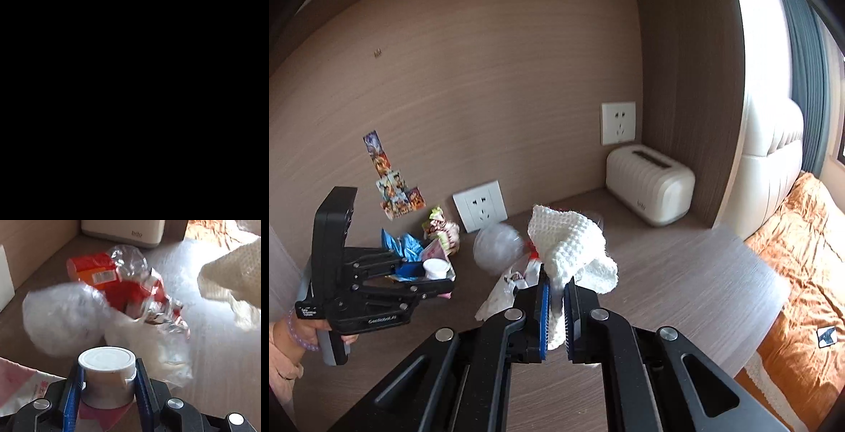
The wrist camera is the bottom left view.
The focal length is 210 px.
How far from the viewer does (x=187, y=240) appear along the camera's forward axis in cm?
46.6

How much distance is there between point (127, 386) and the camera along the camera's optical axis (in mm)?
103

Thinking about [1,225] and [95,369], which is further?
[1,225]

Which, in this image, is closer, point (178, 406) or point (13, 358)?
point (178, 406)

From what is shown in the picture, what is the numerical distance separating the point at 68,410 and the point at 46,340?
11.6 centimetres

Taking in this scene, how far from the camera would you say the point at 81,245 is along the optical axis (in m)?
0.378

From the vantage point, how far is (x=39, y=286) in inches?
11.11

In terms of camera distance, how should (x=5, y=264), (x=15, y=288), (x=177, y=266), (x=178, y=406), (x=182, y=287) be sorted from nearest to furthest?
(x=178, y=406) → (x=5, y=264) → (x=15, y=288) → (x=182, y=287) → (x=177, y=266)

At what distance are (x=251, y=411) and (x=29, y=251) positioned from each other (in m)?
0.374

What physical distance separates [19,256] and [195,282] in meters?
0.291

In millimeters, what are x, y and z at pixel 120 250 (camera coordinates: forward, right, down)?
(291, -14, -113)

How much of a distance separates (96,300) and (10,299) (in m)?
0.145

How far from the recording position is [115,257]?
0.275 meters

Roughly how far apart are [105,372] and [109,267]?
19.0cm

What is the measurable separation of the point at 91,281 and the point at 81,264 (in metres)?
0.032

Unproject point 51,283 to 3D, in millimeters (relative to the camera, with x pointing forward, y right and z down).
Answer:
(290, -119, -64)

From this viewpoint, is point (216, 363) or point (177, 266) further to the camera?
point (177, 266)

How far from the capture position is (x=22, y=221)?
0.225 meters

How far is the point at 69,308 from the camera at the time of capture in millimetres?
187

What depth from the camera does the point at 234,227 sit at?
1.458 m

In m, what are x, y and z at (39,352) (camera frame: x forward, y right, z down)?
(0.213, -0.102, 0.030)

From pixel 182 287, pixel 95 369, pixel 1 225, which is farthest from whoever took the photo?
pixel 182 287

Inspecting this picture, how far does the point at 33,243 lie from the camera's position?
268mm
